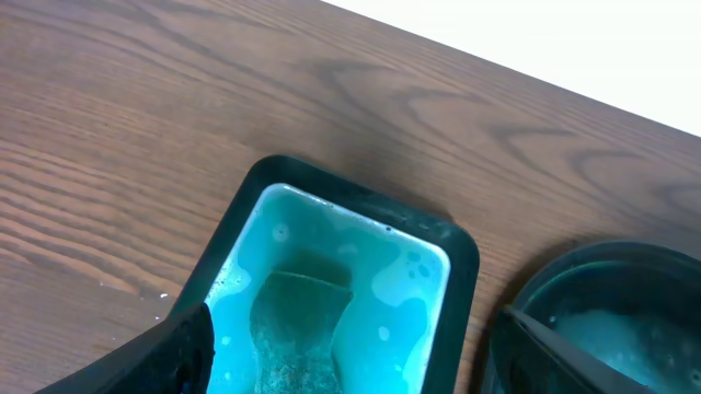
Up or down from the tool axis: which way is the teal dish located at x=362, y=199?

down

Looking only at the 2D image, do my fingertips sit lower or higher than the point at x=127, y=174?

lower

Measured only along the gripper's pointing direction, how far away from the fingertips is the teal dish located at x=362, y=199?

187mm

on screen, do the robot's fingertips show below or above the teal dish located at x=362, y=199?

below

